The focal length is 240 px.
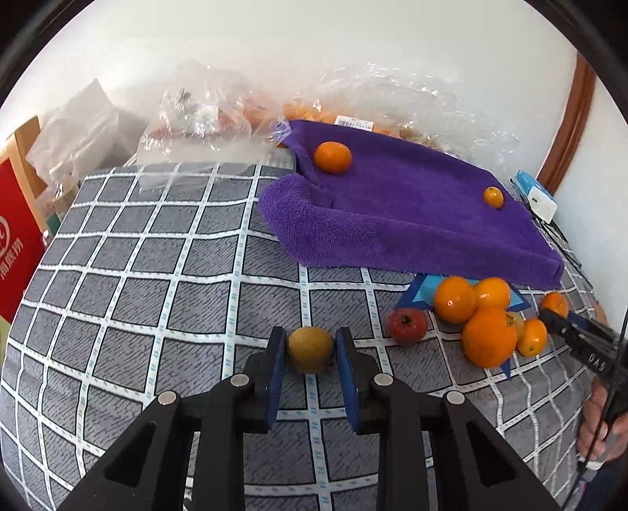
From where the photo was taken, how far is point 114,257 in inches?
5.41

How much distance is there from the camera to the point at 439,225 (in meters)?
0.21

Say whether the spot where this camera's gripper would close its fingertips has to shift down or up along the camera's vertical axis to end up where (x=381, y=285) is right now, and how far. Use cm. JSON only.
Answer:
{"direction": "up", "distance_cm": 2.6}

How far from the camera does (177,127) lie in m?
0.21

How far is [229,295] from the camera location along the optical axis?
0.443ft

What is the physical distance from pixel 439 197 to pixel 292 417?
27.7 cm

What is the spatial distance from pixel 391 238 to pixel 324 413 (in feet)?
0.36

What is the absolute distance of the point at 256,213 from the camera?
0.18 metres

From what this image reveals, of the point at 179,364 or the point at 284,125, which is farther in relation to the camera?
the point at 284,125

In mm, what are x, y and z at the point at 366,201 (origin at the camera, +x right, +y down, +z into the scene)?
(51, -66, 213)

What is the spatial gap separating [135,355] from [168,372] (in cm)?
2.3

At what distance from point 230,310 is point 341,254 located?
7.7cm

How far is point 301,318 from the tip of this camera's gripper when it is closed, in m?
0.01

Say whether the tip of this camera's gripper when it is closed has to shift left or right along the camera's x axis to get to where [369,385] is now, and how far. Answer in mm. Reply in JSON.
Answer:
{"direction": "right", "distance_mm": 21}

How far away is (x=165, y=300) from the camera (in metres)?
0.13

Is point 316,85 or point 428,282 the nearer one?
point 428,282

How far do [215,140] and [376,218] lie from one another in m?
0.20

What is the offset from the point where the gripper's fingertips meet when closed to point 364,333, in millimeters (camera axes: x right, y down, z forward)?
(32, 1, 5)

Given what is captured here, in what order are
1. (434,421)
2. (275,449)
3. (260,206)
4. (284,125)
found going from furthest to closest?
1. (284,125)
2. (260,206)
3. (275,449)
4. (434,421)

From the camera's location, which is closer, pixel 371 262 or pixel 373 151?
pixel 371 262

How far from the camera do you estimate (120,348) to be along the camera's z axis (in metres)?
0.10

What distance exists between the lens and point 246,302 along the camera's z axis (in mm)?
134

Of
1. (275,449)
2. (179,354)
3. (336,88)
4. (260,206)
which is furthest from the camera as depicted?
(336,88)

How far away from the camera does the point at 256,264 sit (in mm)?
152

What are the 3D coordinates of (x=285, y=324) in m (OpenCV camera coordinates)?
(-0.014, 0.029, 0.130)

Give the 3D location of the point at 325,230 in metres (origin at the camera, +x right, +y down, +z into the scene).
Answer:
(0.009, -0.025, 0.142)

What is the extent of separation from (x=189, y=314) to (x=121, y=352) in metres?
0.05
